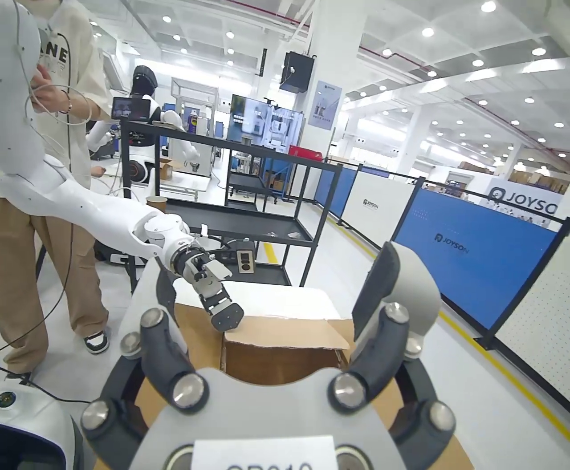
I need to know which is nearer the camera, the point at (515, 274) or the point at (173, 256).
Answer:
The point at (173, 256)
I need to know which is nearer the camera, the point at (141, 429) or the point at (234, 221).
Answer:
The point at (141, 429)
I need to know which is nearer the camera, the point at (322, 115) or the point at (368, 359).
Answer:
The point at (368, 359)
How far does the point at (160, 332) lie from the point of view of this shot, in centimeters? Roughly is fine.
Answer:
7 centimeters
